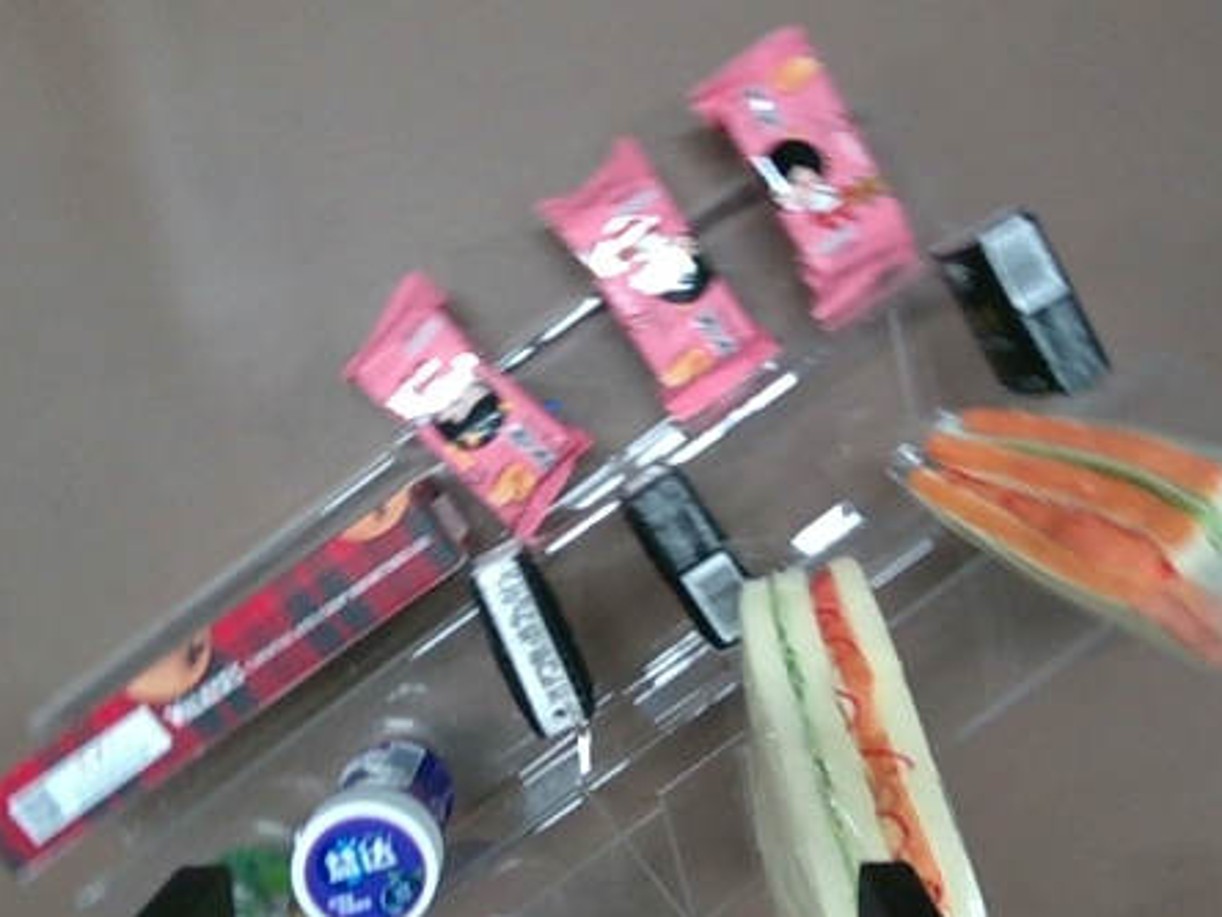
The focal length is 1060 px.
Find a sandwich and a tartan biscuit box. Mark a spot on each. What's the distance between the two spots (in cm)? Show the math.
Sandwich: at (846, 783), depth ≈ 35.4 cm
Tartan biscuit box: at (180, 700), depth ≈ 44.6 cm
Gap across the image ≈ 26.2 cm
Depth gap = 44.6 − 35.4 = 9.2 cm
Straight-line distance = √(gap across the image² + depth gap²) = √(26.2² + 9.2²) = 27.8 cm
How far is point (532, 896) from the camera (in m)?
0.57
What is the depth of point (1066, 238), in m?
0.56
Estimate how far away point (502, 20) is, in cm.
53.8
